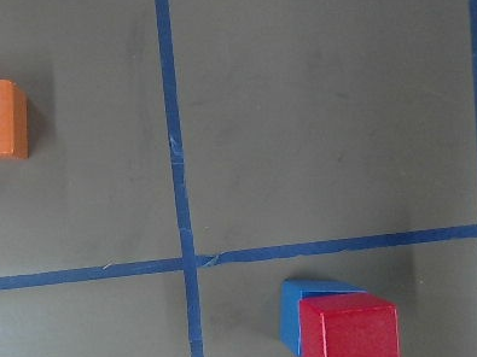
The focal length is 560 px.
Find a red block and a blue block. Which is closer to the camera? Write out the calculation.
Red block: pixel (349, 328), depth ≈ 34.5 cm
Blue block: pixel (295, 290), depth ≈ 40.5 cm
Depths: 34.5 < 40.5
Closer to the camera: red block
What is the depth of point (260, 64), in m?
0.42
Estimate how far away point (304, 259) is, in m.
0.44
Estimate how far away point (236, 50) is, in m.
0.42
